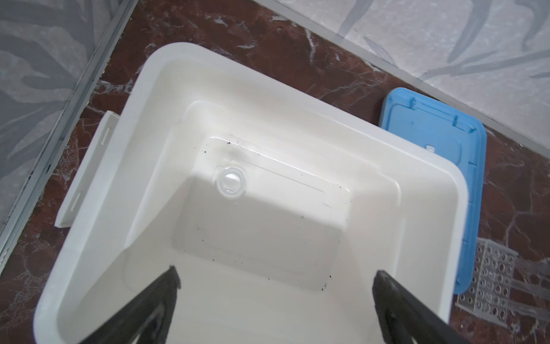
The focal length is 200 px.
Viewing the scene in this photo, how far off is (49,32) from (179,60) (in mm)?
280

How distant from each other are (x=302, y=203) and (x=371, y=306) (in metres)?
0.162

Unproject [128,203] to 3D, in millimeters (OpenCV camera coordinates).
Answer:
(-130, 26, 176)

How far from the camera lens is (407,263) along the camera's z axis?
232 mm

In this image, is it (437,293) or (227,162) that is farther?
(227,162)

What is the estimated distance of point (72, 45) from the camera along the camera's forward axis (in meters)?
0.312

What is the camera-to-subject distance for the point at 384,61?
16.84 inches

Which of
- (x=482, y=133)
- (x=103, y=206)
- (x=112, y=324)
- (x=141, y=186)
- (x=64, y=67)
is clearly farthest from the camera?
(x=482, y=133)

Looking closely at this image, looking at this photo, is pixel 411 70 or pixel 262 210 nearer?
pixel 262 210

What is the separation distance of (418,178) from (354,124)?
0.116 metres

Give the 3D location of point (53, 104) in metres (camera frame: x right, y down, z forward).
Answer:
(-0.353, -0.101, 0.317)

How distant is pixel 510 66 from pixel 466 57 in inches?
2.92

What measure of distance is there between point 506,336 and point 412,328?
61.2 cm

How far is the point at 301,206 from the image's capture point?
34.9 centimetres

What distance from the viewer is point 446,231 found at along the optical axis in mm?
206

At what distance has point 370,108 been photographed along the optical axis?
15.47 inches

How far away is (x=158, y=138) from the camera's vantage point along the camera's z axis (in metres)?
0.191

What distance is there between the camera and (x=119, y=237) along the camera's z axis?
180 millimetres

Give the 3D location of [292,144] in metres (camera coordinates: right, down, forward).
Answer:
(0.024, -0.035, 0.276)

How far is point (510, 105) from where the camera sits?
0.434 m

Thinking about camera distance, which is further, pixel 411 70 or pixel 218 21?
pixel 411 70

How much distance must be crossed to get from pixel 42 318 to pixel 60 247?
207mm

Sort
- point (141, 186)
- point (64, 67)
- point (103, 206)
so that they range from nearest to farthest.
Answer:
1. point (103, 206)
2. point (141, 186)
3. point (64, 67)
